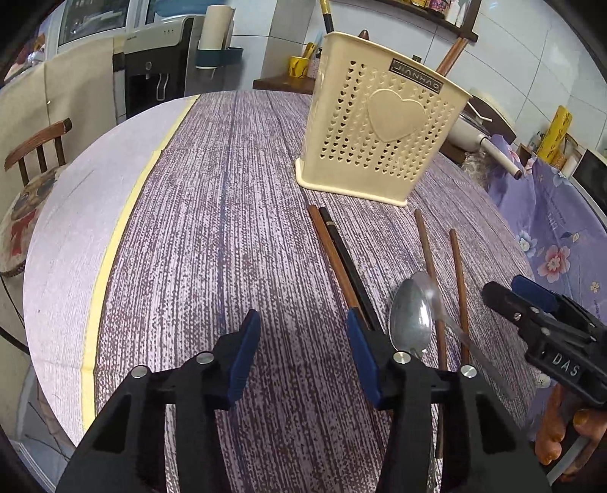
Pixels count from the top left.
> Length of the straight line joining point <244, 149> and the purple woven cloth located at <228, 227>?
They're about 13.5cm apart.
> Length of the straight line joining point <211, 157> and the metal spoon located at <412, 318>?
They're about 25.0cm apart.
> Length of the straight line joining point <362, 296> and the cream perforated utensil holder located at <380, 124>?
They're about 14.4cm apart.
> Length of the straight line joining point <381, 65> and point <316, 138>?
They're about 8.7cm apart.
